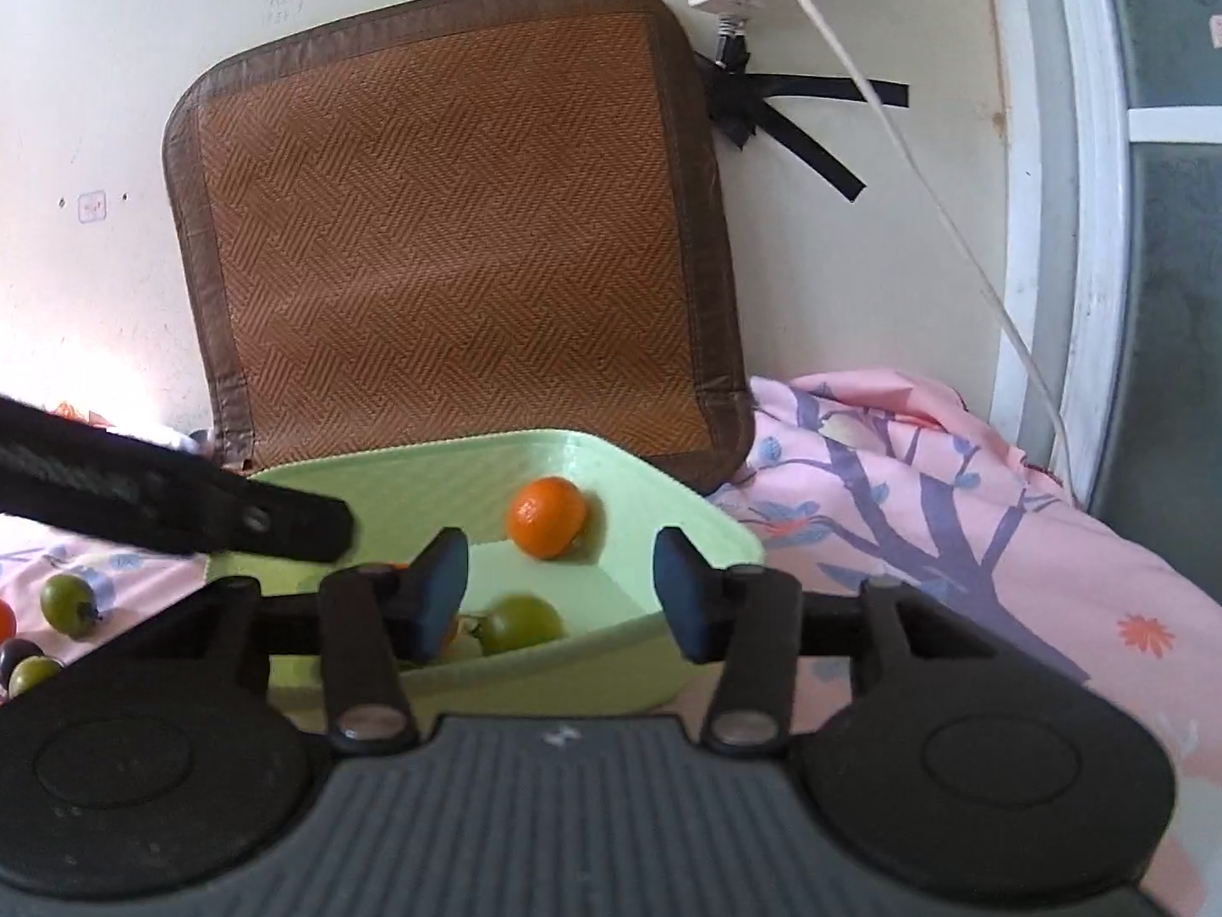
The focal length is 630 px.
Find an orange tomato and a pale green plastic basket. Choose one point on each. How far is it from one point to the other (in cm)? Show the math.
Orange tomato: at (546, 516), depth ≈ 27.1 cm
Pale green plastic basket: at (616, 661), depth ≈ 15.6 cm
Gap in the image plane ≈ 2.7 cm
Depth gap = 27.1 - 15.6 = 11.5 cm
Straight-line distance = sqrt(gap in the image plane^2 + depth gap^2) = sqrt(2.7^2 + 11.5^2) = 11.8 cm
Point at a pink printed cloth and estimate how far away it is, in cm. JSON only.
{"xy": [866, 474], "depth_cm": 34.0}
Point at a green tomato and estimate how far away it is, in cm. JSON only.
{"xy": [66, 596], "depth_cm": 20.3}
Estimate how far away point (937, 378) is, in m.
0.443
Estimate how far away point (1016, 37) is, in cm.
34.3
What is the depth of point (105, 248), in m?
0.412
